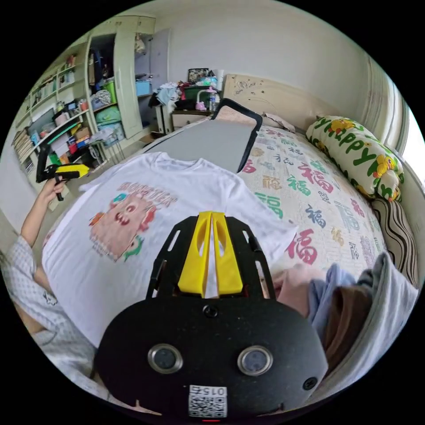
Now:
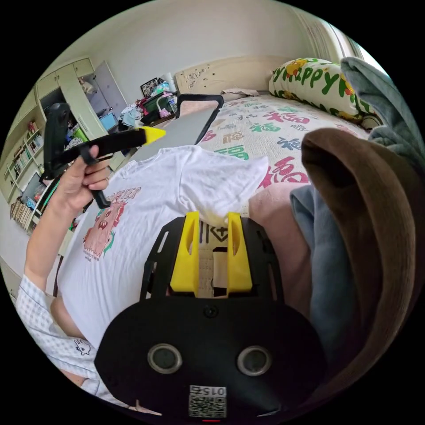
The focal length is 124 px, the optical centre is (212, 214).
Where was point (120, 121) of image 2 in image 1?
[155, 94]
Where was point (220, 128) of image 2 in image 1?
[259, 163]
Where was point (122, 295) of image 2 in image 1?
hidden
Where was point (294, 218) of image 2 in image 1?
[308, 294]
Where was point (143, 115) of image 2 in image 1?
[179, 98]
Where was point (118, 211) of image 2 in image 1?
[147, 214]
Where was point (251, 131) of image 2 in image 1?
[287, 184]
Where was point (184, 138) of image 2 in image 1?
[223, 156]
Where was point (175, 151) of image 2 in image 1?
[217, 172]
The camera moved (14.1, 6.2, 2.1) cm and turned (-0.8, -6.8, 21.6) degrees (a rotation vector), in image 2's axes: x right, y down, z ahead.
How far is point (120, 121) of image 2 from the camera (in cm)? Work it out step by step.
Same point in image 1: (155, 94)
Lens distortion: too large to triangulate
Depth by eye ≈ 127.2 cm
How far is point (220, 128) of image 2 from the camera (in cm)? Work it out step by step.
Same point in image 1: (259, 163)
Lens distortion: too large to triangulate
Depth by eye ≈ 48.5 cm
